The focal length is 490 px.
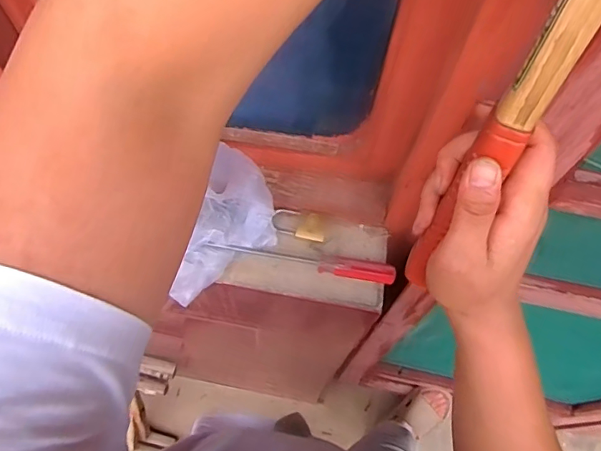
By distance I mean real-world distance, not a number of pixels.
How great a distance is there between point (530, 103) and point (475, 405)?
21.4cm

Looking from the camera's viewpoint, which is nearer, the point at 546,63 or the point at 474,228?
the point at 546,63

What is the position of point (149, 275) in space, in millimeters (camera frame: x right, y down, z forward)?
(-59, 20, 191)

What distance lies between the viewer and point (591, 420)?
1.171 meters

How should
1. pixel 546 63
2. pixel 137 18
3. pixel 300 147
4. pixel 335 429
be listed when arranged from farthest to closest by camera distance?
pixel 335 429, pixel 300 147, pixel 546 63, pixel 137 18

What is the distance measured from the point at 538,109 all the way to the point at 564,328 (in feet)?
3.350

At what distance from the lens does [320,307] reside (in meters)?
1.488

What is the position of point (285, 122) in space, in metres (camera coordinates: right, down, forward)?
(-0.019, -0.132, 0.624)

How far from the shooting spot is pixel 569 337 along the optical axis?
1.082 m

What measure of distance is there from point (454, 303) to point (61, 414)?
20.5 centimetres

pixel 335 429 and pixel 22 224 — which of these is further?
pixel 335 429

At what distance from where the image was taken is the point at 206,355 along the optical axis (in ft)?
4.960

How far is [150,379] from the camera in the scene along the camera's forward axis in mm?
1186

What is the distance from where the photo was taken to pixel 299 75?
1.993 feet

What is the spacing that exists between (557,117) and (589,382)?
99.4 centimetres

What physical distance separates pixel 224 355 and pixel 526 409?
1277mm

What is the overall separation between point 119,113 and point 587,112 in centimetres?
27.4

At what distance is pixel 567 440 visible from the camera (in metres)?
1.478

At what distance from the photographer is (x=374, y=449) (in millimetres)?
1013

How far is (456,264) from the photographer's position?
26.1 cm

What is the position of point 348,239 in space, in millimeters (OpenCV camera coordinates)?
(57, 17, 583)

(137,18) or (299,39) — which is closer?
(137,18)

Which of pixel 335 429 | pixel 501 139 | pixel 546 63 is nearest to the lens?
pixel 546 63
